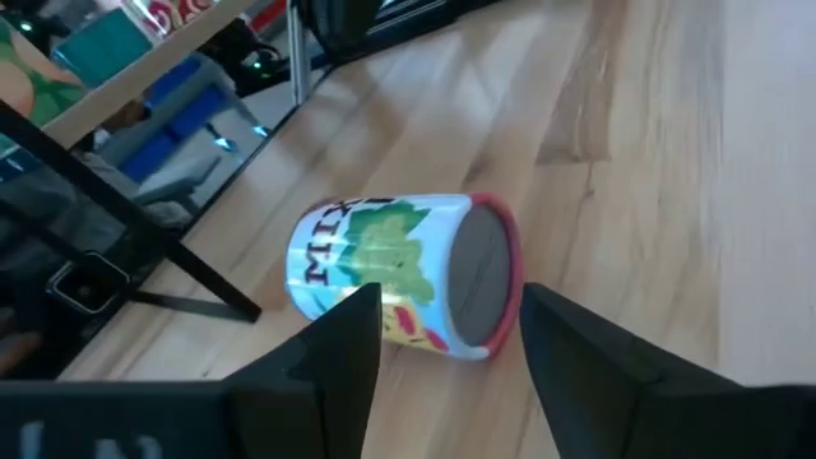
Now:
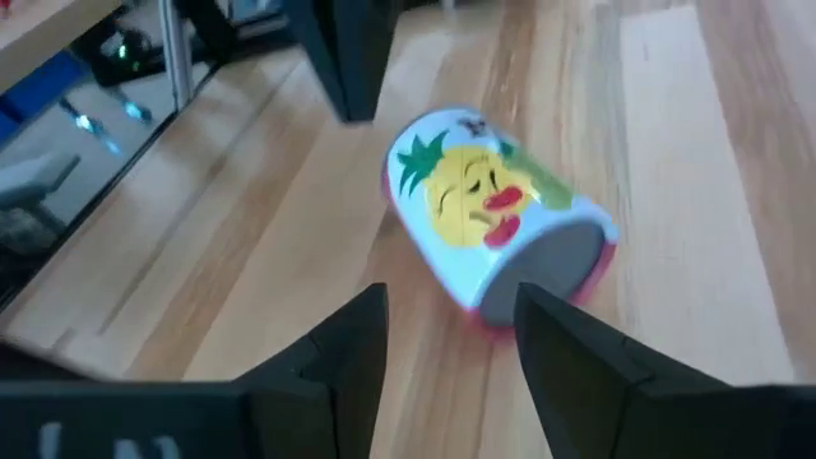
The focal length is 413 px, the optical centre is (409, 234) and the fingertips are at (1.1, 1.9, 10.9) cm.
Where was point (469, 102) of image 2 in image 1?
[556, 71]
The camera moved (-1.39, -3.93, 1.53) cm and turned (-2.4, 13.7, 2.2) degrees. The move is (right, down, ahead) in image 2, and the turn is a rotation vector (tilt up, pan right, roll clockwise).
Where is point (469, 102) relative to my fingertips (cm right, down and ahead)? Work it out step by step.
Match in image 1: (556, 71)
Lens distortion: small
Corrected for the turn = (556, 71) rotated by (2.4, -13.7, -2.2) degrees = (447, 56)
Parallax in y = 56 − 102 = -46 px
Pixels from centre = 56 − 234 = -178 px
Depth = (focal length × move down − pixels from centre × move ahead) / parallax = (413 × (-3.93) − (-178) × 1.53) / (-46) = (-1623.09 − (-272.34)) / (-46) = -1350.75 / (-46) = 29.4 cm
Right of the camera = (x − centre x) × depth / focal length = (469 − 409) × 29.4 / 413 = 4.3 cm
Down from the camera = (y − centre y) × depth / focal length = (102 − 234) × 29.4 / 413 = -9.4 cm
Offset = (right, down, depth) − fingertips = (4.3, -9.4, 29.4) − (1.1, 1.9, 10.9) = (3.2, -11.3, 18.5) cm
Between the fingers? no
